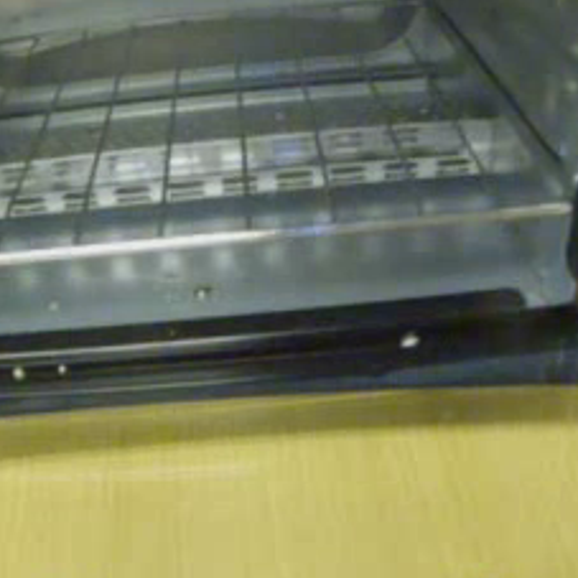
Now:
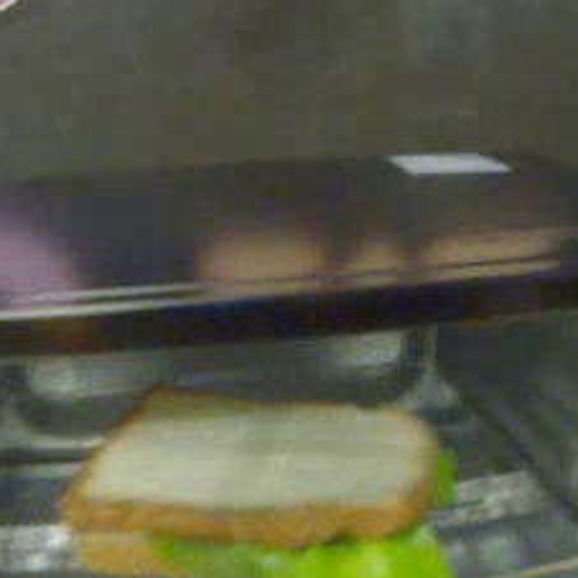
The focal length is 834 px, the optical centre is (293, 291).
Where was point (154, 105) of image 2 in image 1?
out of view
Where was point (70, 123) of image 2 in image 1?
out of view
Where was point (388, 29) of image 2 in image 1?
out of view
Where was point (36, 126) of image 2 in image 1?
out of view
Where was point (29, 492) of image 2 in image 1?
out of view
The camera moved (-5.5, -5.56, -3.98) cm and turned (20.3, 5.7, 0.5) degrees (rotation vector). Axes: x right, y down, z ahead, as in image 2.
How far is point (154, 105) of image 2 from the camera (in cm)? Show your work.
In image 1: out of view, so can't triangulate
Depth ≈ 68.7 cm
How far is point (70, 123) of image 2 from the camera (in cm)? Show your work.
In image 1: out of view, so can't triangulate
Depth ≈ 68.2 cm
